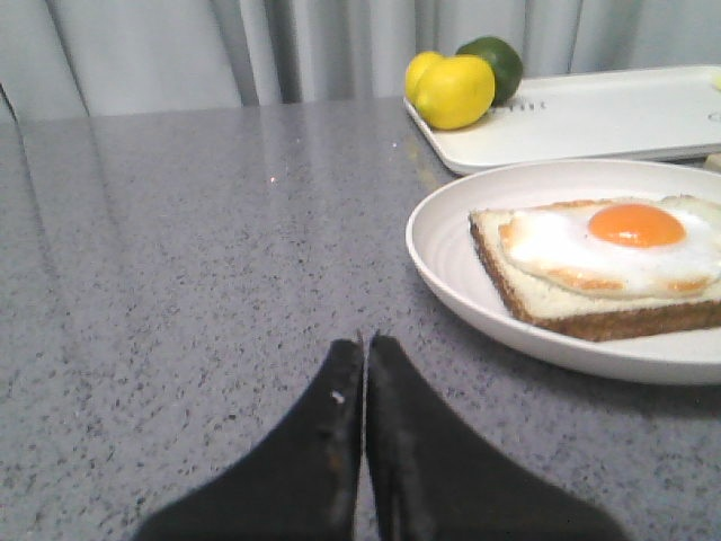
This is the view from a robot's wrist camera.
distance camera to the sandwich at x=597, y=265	240 mm
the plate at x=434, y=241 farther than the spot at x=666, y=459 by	118 mm
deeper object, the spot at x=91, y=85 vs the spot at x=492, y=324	the spot at x=91, y=85
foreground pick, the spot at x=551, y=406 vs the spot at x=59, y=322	the spot at x=551, y=406
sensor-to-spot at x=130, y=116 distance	687 mm
